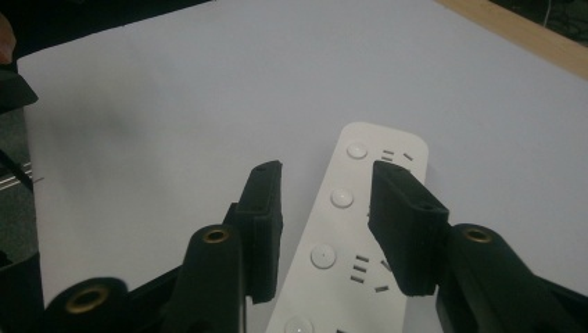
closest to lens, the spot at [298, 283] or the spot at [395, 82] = spot at [298, 283]
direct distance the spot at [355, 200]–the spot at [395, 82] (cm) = 17.6
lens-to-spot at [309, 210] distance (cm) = 23.6
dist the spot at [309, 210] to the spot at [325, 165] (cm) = 4.5
